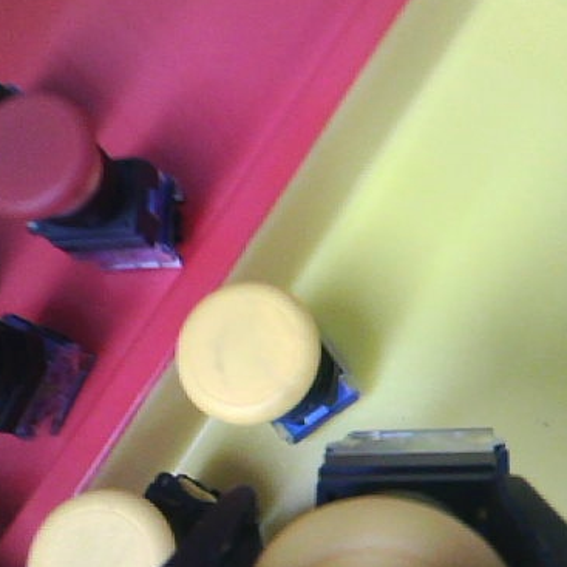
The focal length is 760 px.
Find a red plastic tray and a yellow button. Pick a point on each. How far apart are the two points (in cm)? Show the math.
Red plastic tray: pixel (212, 79), depth: about 29.6 cm
Yellow button: pixel (251, 339), depth: about 19.9 cm
Difference in the image plane: about 10.4 cm
Depth difference = 29.6 - 19.9 = 9.7 cm
Total distance = sqrt(difference in the image plane^2 + depth difference^2) = sqrt(10.4^2 + 9.7^2) = 14.2 cm
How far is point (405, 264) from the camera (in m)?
0.275
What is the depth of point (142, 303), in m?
0.283
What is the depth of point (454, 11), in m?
0.285
